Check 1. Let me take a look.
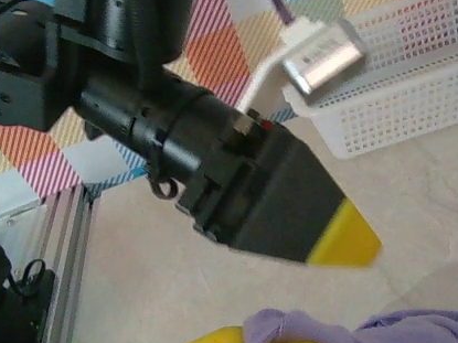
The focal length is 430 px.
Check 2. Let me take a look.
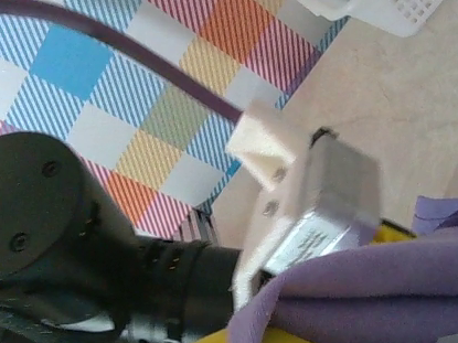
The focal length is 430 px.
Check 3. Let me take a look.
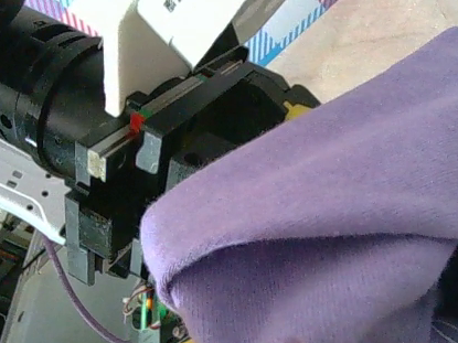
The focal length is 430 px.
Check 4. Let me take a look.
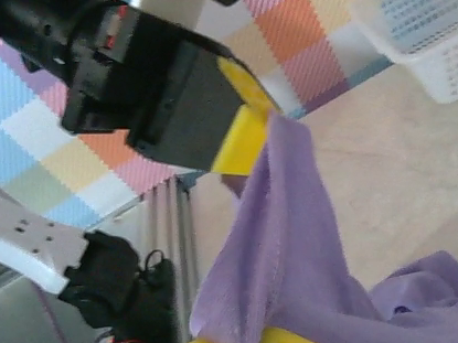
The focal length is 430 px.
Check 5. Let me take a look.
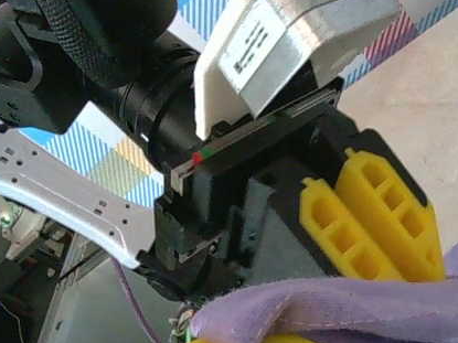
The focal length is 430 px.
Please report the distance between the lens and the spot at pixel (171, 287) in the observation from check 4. approximately 57.7 cm
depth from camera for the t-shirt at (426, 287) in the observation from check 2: approximately 9.2 cm
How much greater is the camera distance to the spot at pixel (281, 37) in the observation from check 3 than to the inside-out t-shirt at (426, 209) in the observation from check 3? approximately 61.6 cm
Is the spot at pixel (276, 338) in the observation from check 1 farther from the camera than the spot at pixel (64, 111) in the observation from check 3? no
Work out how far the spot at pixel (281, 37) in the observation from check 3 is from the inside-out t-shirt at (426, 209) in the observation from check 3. approximately 65.4 cm
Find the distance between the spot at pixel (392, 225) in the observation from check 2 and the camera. approximately 22.7 cm
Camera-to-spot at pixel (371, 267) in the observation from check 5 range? approximately 14.7 cm
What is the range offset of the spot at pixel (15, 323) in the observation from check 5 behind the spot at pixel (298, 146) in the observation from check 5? approximately 296.8 cm
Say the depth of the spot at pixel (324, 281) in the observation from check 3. approximately 6.2 cm
